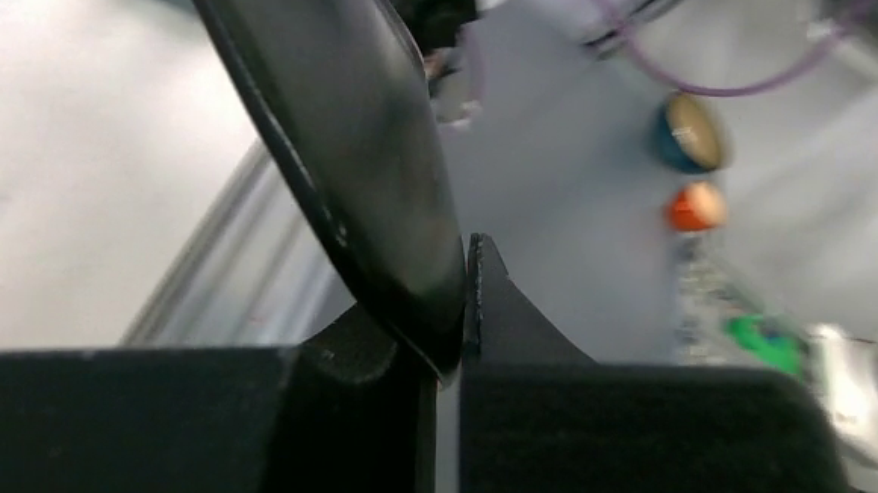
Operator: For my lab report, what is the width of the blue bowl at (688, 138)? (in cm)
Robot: 11.1 centimeters
